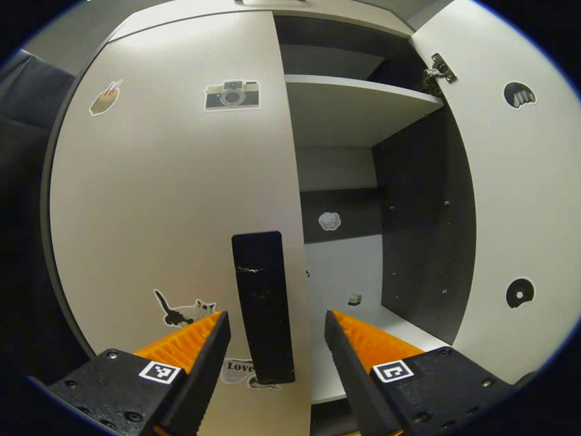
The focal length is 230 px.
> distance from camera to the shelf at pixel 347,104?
26.8 centimeters or so.
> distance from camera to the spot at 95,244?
13.9 centimeters or so.
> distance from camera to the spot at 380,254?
52.7 centimeters or so.
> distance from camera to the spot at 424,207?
34.7 centimeters or so.
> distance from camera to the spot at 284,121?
16.8 centimeters or so.
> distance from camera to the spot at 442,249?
30.4 centimeters or so.
